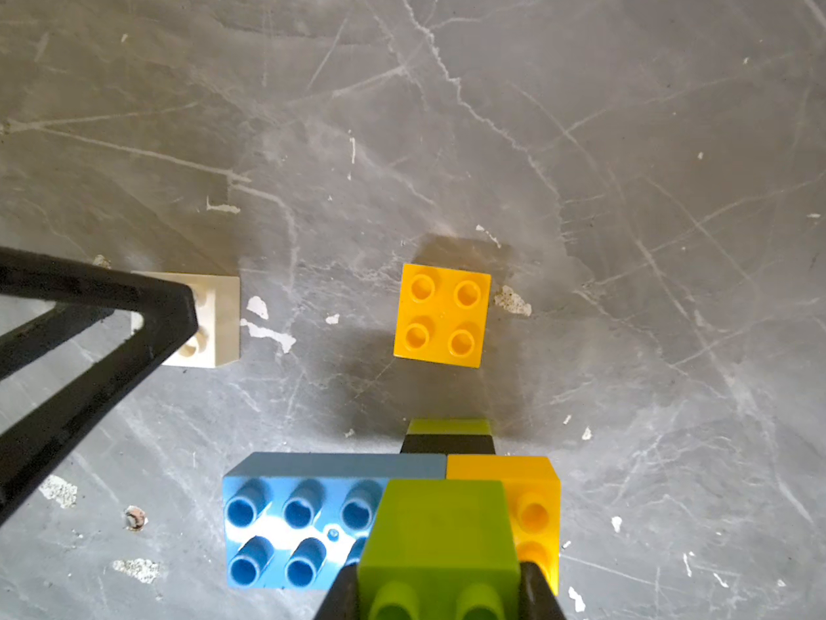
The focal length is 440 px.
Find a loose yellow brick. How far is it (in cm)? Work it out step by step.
Pixel: (441, 316)
Edges: (398, 310), (486, 321)
Size in the image = √((486 - 398)² + (321 - 310)²) = 89 px
True size ≈ 2.8 cm
Depth = focal length × true size / size in the image = 440 × 2.8 / 89 = 13.8 cm
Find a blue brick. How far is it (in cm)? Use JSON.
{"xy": [292, 521], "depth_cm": 11.7}
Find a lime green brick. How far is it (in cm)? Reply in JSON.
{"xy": [438, 540], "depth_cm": 8.5}
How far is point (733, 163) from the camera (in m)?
0.152
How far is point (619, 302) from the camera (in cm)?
15.9
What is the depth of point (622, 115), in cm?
15.1
